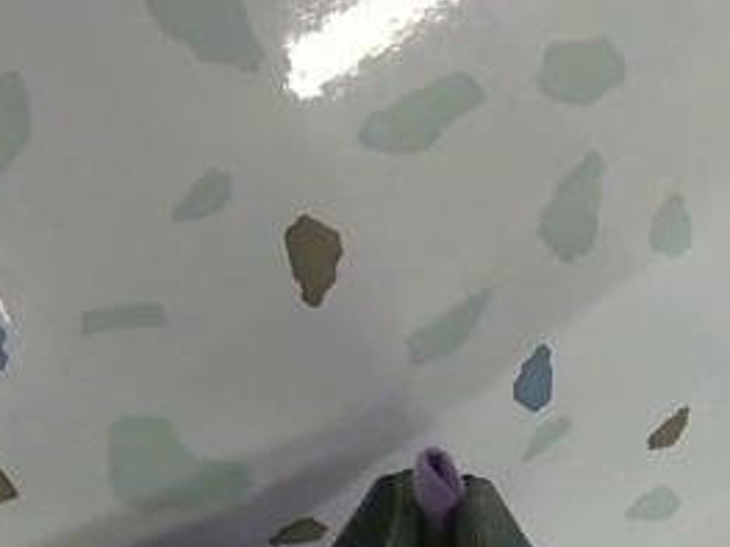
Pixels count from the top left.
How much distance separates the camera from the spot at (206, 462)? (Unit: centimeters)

around 15.7 cm

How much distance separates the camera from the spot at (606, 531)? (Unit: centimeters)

around 18.2 cm

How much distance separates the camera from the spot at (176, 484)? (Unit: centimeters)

around 15.7 cm

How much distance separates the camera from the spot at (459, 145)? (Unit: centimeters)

around 14.5 cm

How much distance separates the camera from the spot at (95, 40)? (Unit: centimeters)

around 12.9 cm

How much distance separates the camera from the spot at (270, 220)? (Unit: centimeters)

around 14.4 cm

